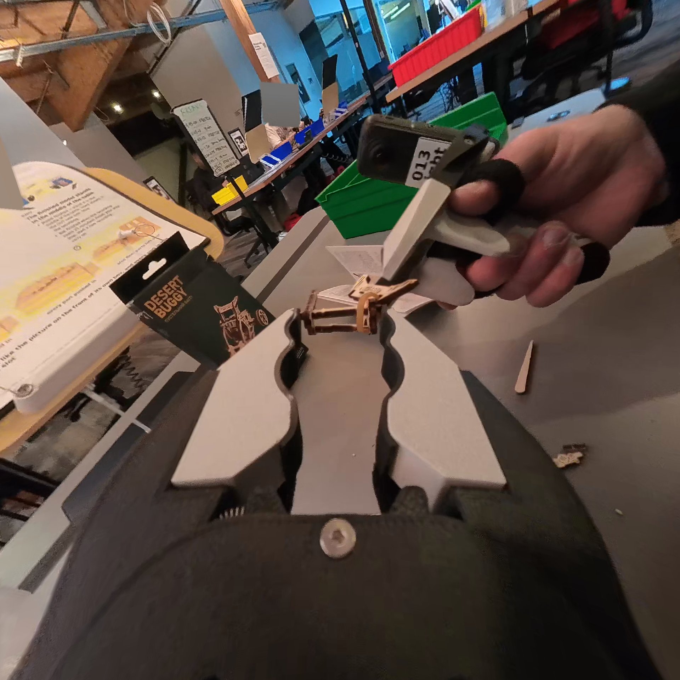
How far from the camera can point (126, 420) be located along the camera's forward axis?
525 millimetres

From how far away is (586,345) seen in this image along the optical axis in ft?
0.719

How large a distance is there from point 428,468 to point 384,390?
0.223 metres

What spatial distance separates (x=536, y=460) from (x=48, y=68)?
7063mm

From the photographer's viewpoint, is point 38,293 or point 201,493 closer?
point 201,493

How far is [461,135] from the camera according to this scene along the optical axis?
6.56 inches

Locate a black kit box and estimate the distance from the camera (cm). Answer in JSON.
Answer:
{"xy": [195, 312], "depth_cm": 29.7}

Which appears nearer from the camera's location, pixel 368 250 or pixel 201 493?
pixel 201 493

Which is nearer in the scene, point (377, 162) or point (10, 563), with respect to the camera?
point (377, 162)

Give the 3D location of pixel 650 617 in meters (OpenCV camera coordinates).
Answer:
(0.136, 0.121, 0.125)

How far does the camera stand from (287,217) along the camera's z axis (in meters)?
3.124

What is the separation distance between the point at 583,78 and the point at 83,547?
381.1 centimetres

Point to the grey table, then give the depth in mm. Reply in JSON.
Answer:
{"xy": [551, 404], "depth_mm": 202}

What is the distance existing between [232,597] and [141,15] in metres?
6.399

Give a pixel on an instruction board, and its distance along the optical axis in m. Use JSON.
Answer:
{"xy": [66, 239], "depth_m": 0.323}

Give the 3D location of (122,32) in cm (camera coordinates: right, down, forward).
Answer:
(-280.3, -396.0, 366.8)

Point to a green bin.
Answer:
[397,191]

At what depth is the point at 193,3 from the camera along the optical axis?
4230mm

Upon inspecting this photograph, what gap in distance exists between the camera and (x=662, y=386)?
0.587ft

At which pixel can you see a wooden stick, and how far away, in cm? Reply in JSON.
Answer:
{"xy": [524, 368], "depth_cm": 22.5}

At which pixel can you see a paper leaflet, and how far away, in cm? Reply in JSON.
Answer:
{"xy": [358, 254], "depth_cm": 36.4}

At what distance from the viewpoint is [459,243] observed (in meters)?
0.152

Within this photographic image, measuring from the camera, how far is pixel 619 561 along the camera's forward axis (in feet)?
0.458
